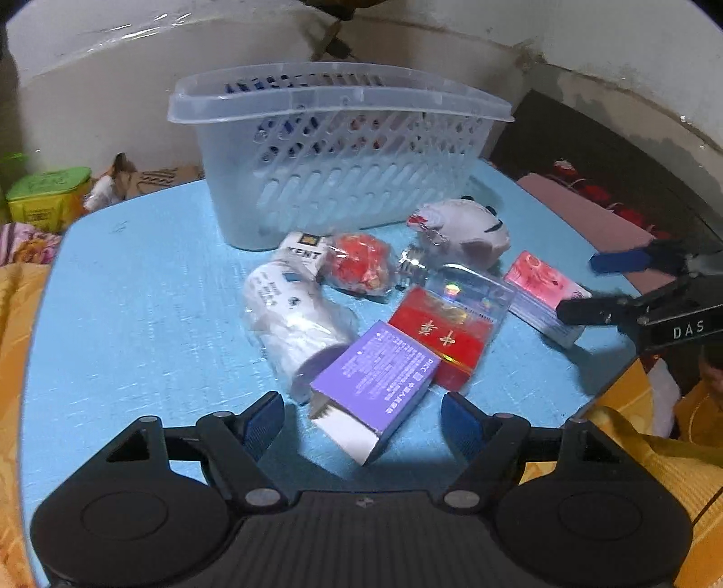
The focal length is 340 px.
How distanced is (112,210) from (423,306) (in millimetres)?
340

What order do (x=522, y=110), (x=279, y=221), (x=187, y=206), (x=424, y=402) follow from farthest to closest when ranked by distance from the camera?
(x=522, y=110)
(x=187, y=206)
(x=279, y=221)
(x=424, y=402)

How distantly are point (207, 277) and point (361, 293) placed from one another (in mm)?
113

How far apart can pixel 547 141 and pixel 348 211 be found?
112.8 centimetres

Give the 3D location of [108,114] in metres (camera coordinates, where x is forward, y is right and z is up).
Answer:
(0.599, -0.696, 0.568)

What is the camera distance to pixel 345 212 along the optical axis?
259 mm

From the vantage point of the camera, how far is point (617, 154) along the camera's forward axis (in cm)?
74.7

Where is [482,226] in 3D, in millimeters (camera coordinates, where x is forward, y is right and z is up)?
(211, 83, 63)

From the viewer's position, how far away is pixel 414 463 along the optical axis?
0.509 ft

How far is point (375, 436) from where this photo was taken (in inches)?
5.24

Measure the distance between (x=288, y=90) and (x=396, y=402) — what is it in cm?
17.3

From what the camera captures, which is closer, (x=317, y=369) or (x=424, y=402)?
(x=317, y=369)

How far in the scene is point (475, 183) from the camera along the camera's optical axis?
1.275 feet

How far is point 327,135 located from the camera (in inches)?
7.61

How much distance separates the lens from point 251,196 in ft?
0.686

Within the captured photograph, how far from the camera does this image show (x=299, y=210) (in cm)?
23.7

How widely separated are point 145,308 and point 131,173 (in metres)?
0.878

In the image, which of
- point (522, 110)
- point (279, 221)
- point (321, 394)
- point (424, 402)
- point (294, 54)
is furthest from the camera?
point (522, 110)

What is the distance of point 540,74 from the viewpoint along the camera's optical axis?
0.936 m

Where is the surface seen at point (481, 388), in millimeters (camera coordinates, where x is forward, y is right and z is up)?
(189, 72, -41)

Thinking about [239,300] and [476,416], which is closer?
[476,416]

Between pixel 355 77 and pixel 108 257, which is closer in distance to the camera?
pixel 108 257

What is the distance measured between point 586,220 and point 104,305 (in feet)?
3.226
